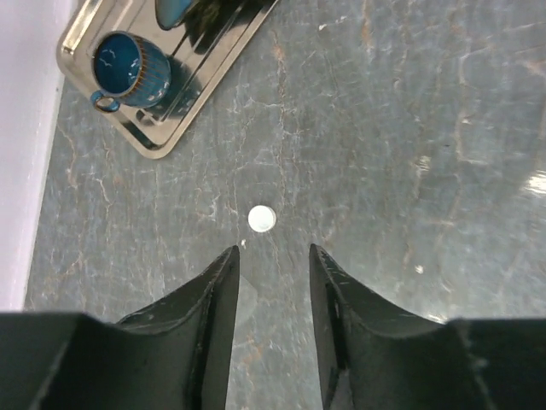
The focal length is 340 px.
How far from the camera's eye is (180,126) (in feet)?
1.406

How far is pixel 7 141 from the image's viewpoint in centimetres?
48.3

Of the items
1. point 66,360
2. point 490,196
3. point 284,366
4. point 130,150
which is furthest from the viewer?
point 130,150

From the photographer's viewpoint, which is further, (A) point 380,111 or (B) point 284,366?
(B) point 284,366

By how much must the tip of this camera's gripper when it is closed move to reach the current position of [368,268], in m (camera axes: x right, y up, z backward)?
(0.101, -0.050, -0.219)

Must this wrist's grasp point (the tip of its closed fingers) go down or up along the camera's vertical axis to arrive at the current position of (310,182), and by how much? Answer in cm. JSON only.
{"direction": "up", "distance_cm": 4.6}

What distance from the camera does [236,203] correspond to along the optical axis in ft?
1.366

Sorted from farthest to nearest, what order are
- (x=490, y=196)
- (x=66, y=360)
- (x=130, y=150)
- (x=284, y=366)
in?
(x=130, y=150) > (x=284, y=366) > (x=490, y=196) > (x=66, y=360)

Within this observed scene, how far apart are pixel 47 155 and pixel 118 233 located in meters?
0.182

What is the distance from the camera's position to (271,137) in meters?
0.399

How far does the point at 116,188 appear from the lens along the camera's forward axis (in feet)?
1.561

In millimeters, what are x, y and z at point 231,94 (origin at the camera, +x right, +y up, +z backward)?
(-57, 139, -414)

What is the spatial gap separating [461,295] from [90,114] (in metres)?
0.536

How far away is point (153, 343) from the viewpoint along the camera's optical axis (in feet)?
0.151

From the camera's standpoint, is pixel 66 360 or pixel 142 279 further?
pixel 142 279

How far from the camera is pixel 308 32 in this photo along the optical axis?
38.1 cm

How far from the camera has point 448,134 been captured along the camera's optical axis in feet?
1.111

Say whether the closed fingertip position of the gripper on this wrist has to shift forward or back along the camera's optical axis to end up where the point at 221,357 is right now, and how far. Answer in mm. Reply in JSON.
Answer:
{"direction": "back", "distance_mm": 50}

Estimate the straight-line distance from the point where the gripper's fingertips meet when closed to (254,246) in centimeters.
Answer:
26.5

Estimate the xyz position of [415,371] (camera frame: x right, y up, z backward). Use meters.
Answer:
(0.018, -0.021, -0.043)

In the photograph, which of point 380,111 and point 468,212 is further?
point 380,111

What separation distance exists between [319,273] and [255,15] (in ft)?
1.248

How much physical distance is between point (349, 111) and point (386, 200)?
106mm

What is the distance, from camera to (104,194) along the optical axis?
1.587 feet

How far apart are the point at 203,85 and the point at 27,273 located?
1.402 feet

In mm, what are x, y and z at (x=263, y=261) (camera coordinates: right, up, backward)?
(-18, -67, -408)

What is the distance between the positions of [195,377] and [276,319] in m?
0.352
